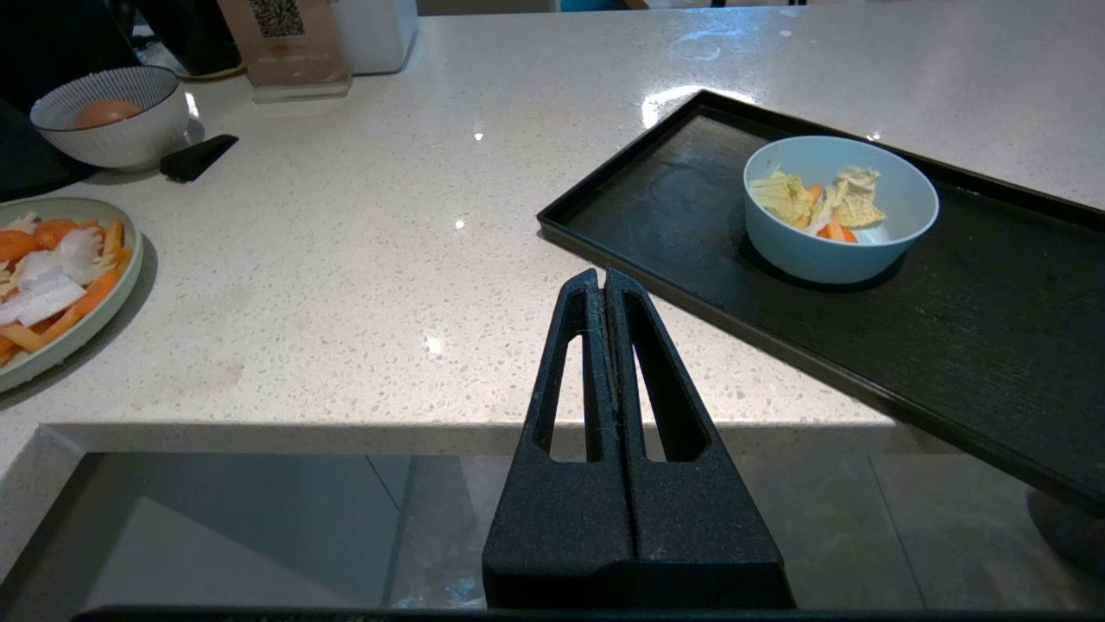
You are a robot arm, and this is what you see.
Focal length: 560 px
Relative to the dish at (82, 210), the bowl at (830, 262) is on the right in the image.
Answer: to be horizontally centred in the photo, the tray at (961, 342) moves left.
Vertical direction in the photo, the tray at (961, 342) to the dish at (82, 210): up.
